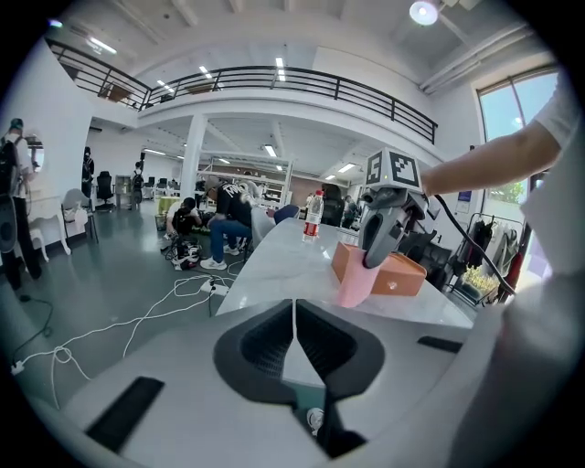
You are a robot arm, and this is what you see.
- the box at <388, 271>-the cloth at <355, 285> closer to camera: cloth
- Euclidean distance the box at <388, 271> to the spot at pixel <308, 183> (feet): 16
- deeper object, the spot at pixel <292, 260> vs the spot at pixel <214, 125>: spot at pixel <214, 125>
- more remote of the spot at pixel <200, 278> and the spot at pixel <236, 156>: spot at pixel <236, 156>
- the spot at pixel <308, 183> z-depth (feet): 16
